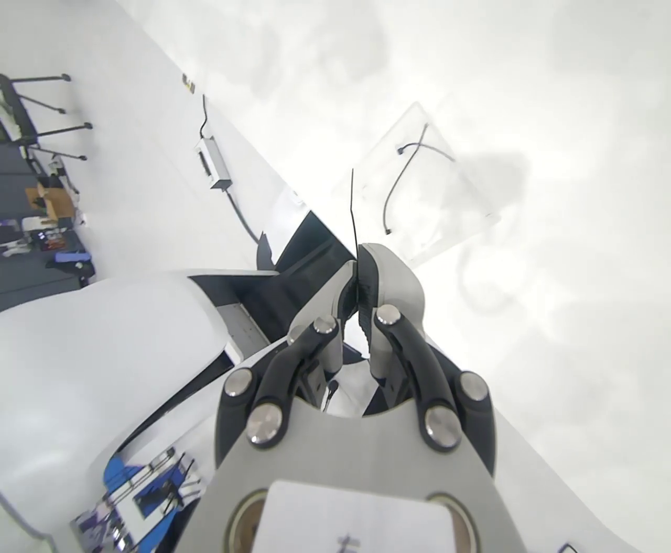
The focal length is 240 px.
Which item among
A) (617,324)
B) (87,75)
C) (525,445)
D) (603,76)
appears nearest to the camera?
(603,76)

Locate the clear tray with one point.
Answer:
[461,208]

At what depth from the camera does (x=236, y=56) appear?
0.872ft

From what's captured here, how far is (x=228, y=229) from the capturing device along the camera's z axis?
1.512 meters

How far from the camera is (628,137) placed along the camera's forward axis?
0.438ft

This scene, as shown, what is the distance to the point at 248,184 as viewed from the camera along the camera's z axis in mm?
1292

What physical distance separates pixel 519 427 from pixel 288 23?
17.13 inches

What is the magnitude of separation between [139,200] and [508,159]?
2818 mm

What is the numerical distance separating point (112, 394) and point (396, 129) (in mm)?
384

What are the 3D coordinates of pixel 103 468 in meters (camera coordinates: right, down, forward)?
(-0.253, 0.211, 0.231)

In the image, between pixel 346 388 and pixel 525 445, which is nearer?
pixel 525 445

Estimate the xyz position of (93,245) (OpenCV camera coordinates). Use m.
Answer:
(-3.450, -0.171, 3.074)

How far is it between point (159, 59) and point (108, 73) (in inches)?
31.54

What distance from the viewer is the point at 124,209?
2.285 m

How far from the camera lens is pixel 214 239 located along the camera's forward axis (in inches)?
64.38

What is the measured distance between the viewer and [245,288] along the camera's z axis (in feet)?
2.083

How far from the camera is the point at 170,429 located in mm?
281

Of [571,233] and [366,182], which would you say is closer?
[571,233]
